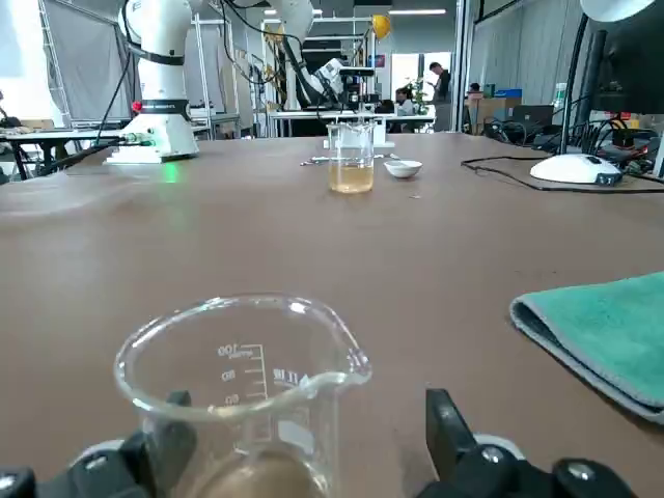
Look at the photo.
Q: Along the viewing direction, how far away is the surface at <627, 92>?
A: approximately 1.174m
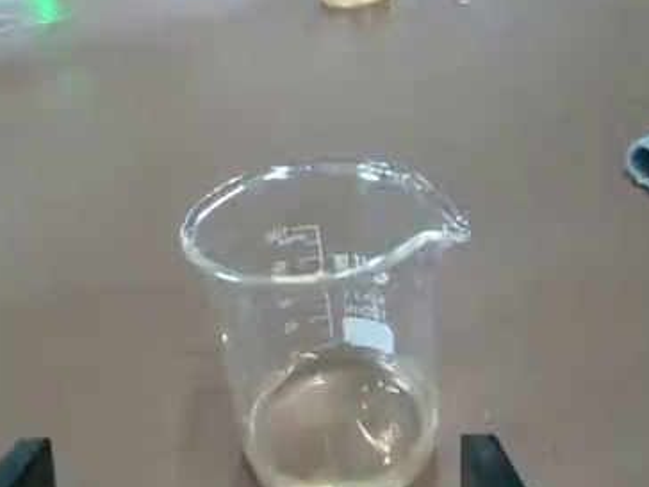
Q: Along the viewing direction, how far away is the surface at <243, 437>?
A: approximately 0.194m
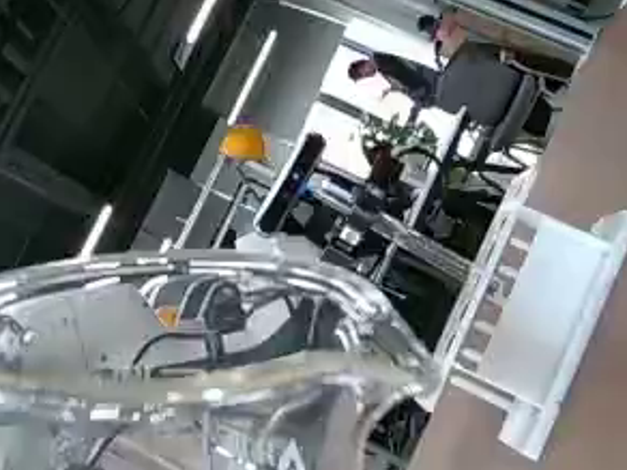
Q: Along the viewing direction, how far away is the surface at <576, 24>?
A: approximately 1.257m
